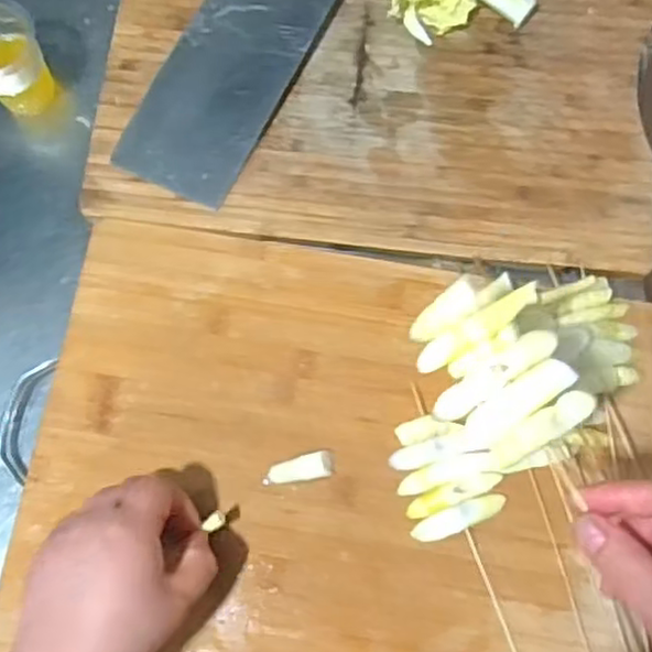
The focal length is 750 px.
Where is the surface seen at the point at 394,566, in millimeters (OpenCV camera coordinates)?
(43, 149, 458)

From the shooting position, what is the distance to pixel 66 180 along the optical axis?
0.580 metres

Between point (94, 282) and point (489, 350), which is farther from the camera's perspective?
point (94, 282)

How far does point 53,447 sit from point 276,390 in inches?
5.97

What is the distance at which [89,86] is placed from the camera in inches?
23.29

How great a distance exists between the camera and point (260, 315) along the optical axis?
509 millimetres

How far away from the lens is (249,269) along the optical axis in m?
0.517

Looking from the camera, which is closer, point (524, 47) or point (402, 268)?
point (402, 268)

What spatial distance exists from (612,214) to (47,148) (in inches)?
16.54

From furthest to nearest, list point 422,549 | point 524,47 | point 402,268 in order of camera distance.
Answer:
point 524,47, point 402,268, point 422,549

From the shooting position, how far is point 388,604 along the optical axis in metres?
0.451

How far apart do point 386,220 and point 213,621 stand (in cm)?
28.5

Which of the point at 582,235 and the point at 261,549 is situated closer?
the point at 261,549

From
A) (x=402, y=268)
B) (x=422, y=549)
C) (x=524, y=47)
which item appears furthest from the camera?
(x=524, y=47)

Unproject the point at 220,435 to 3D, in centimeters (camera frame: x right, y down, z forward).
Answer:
(-6.9, 7.2, 49.2)

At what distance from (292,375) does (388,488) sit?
0.097 metres

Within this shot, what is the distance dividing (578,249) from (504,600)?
240mm

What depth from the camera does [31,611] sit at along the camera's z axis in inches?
15.15

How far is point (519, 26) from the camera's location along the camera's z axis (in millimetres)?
557

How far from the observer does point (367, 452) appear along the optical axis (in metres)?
0.480

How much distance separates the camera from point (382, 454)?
0.479 m

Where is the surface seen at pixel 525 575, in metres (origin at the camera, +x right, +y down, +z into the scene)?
(0.124, 0.155, 0.458)

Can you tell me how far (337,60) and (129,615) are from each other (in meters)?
0.406
